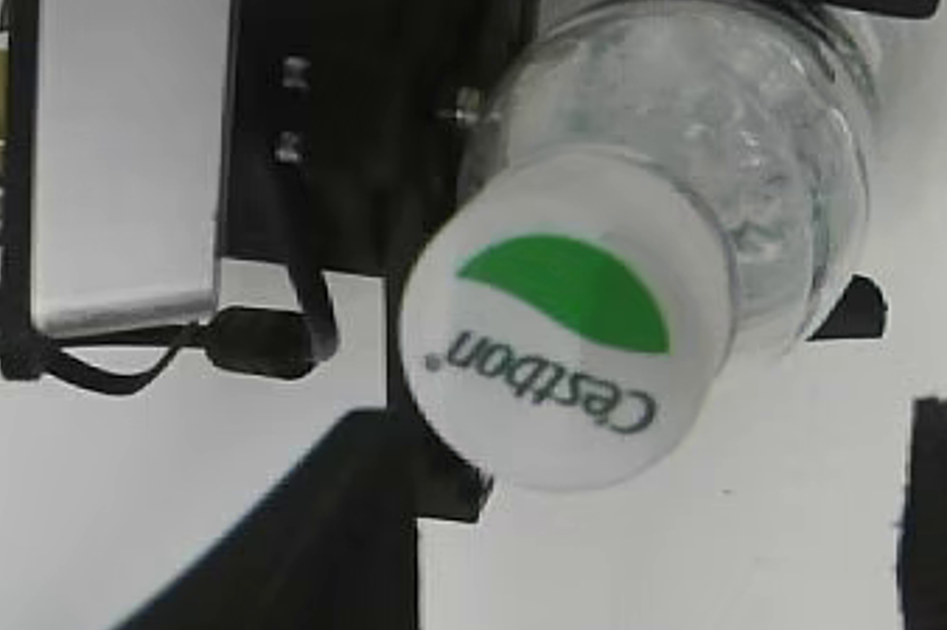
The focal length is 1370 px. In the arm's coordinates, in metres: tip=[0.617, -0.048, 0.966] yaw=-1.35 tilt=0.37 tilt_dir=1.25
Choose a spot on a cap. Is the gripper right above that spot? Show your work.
Cap: pixel (564, 317)
Going straight down, the gripper lands at: (777, 344)
Error right in the image ≈ -0.010 m
Error up in the image ≈ 0.016 m
Image right, in the arm's axes = (cos(yaw), sin(yaw)) = (cos(-1.35), sin(-1.35)) = (0.219, -0.976)
Image up, in the arm's axes = (-sin(yaw), cos(yaw)) = (0.976, 0.219)
Move = error right * image right + error up * image up = -0.010 * (0.219, -0.976) + 0.016 * (0.976, 0.219) = (0.013, 0.013) m
New position = tip + move = (0.617, -0.048) + (0.013, 0.013) = (0.630, -0.035) m
Distance to move = sqrt(0.013^2 + 0.013^2) = 0.018 m
Lined up (within 0.02 m)? 0.018 < 0.02, so yes
